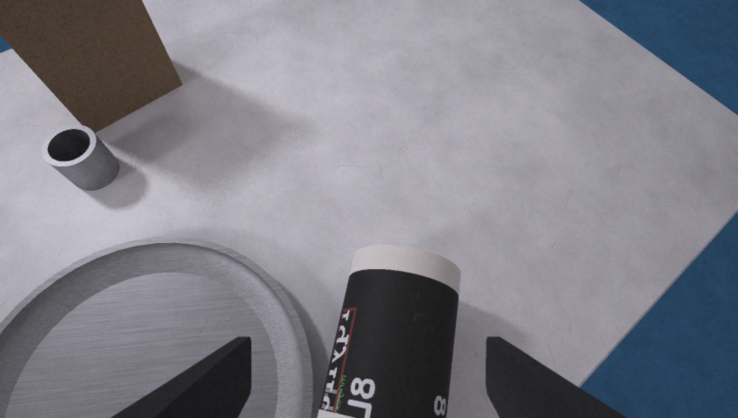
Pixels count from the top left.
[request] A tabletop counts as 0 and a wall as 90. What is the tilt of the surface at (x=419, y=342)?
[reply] 17°
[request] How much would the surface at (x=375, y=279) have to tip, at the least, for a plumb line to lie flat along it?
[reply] 57°
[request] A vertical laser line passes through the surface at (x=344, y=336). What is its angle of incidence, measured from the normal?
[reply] 59°
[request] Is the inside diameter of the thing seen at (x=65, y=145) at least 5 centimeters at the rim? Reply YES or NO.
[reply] NO
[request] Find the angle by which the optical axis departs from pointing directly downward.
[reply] 26°
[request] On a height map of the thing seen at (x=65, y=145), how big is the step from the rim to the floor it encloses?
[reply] 3 centimeters
